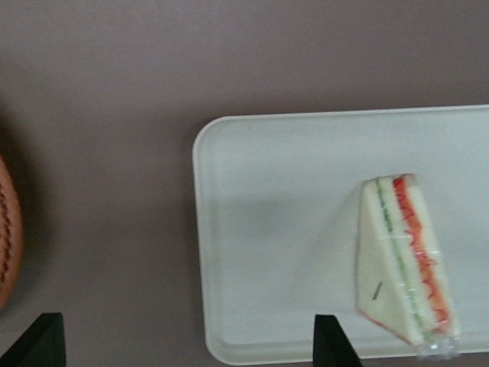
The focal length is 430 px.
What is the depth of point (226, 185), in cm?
40.3
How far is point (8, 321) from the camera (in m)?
0.444
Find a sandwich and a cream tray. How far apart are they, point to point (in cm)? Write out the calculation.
Sandwich: at (406, 261), depth ≈ 35.9 cm
Cream tray: at (277, 244), depth ≈ 42.3 cm
Gap across the image ≈ 10.2 cm
Depth gap = 42.3 − 35.9 = 6.4 cm
Total distance = √(gap across the image² + depth gap²) = √(10.2² + 6.4²) = 12.0 cm
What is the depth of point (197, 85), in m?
0.376
